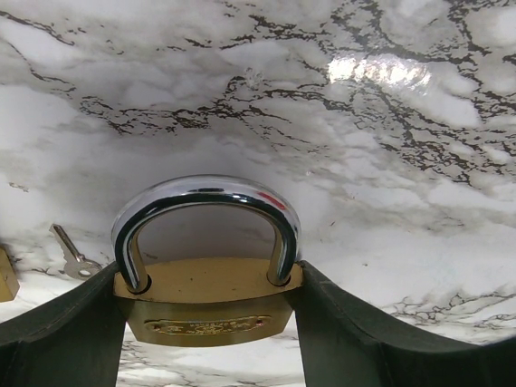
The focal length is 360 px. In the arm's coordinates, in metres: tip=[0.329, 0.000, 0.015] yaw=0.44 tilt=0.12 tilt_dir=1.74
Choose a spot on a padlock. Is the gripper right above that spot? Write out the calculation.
Padlock: at (199, 303)
Spot straight below the gripper: (213, 266)
Gap right in the image ~ -0.005 m
Gap up in the image ~ 0.013 m (measured parallel to the ground, though from here the point appears below the landing spot)
Image right, in the arm's axes = (cos(yaw), sin(yaw)) = (cos(0.44), sin(0.44)) = (0.905, 0.426)
Image up, in the arm's axes = (-sin(yaw), cos(yaw)) = (-0.426, 0.905)
Move = gap right * image right + gap up * image up = -0.005 * (0.905, 0.426) + 0.013 * (-0.426, 0.905) = (-0.010, 0.010) m
Goal = tip + move = (0.329, 0.000) + (-0.010, 0.010) = (0.319, 0.010) m
Length of the move = sqrt((-0.010)**2 + 0.010**2) = 0.014 m
Lined up (within 0.02 m)? 0.014 < 0.02, so yes
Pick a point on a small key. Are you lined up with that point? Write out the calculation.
Small key: at (78, 267)
Spot straight below the gripper: (213, 266)
Gap right in the image ~ -0.058 m
Gap up in the image ~ 0.000 m
Image right, in the arm's axes = (cos(yaw), sin(yaw)) = (cos(0.44), sin(0.44)) = (0.905, 0.426)
Image up, in the arm's axes = (-sin(yaw), cos(yaw)) = (-0.426, 0.905)
Move = gap right * image right + gap up * image up = -0.058 * (0.905, 0.426) + 0.000 * (-0.426, 0.905) = (-0.052, -0.025) m
Goal = tip + move = (0.329, 0.000) + (-0.052, -0.025) = (0.277, -0.025) m
Length of the move = sqrt((-0.052)**2 + (-0.025)**2) = 0.058 m
Lined up (within 0.02 m)? 0.058 >= 0.02, so no
